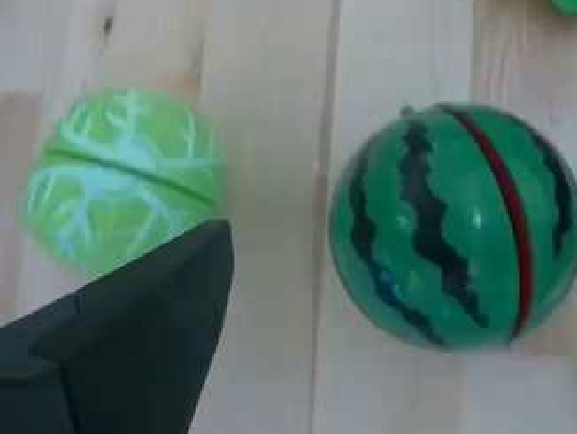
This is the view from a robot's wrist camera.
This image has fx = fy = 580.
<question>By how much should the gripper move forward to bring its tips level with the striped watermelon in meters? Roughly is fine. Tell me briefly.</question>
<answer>0.01 metres from the fingertips.</answer>
